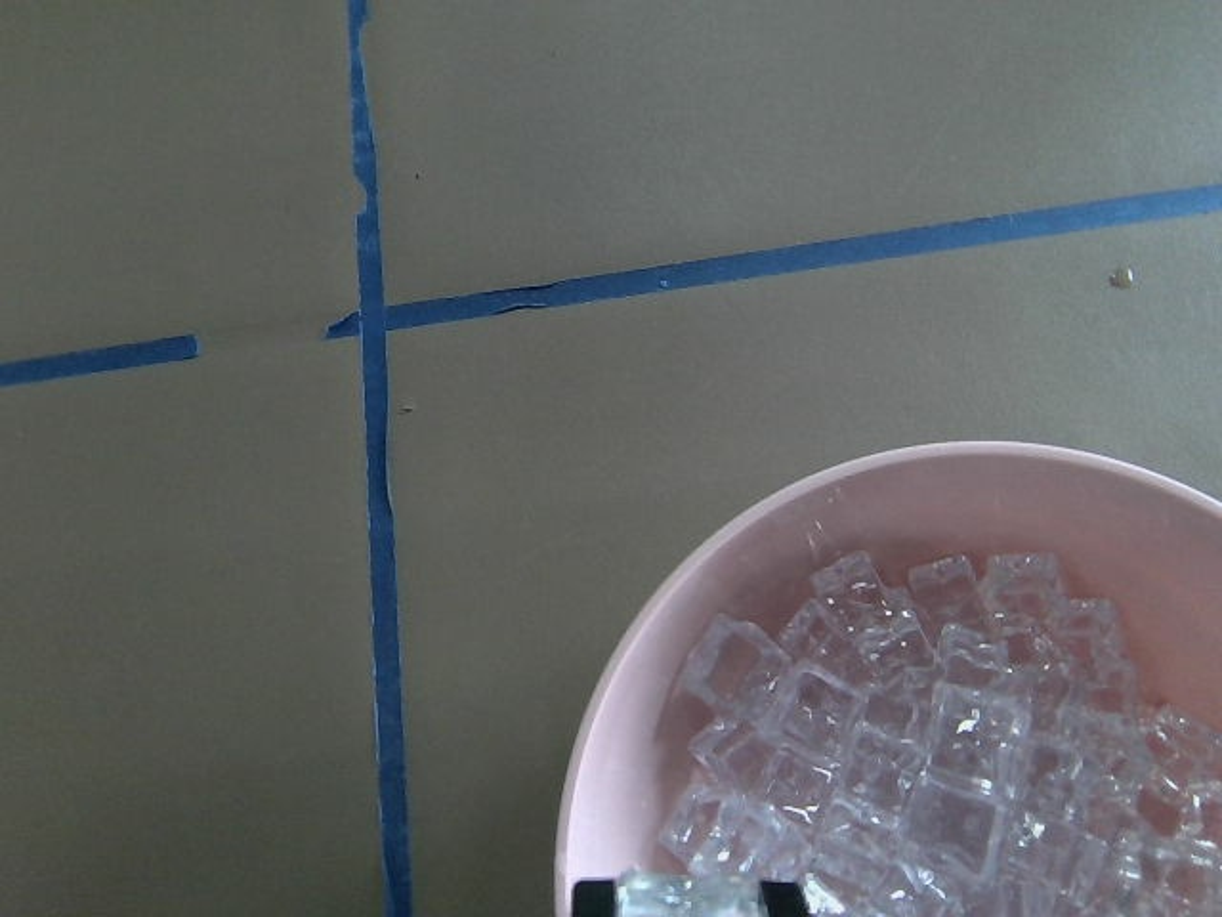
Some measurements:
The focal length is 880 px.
What's the minimum gripper opening that fits around the ice at (736,667) (cm)?
roughly 2.6 cm
Find the distance between the ice at (736,667) and the camera. (Unit: cm)
About 26.5 cm.
